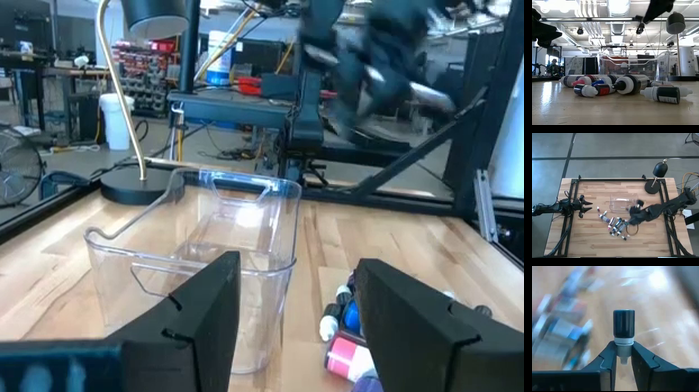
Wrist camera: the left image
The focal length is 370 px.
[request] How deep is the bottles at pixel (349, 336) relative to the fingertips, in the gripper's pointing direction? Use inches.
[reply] 5.9
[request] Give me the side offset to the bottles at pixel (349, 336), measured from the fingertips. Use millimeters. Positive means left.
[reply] -56
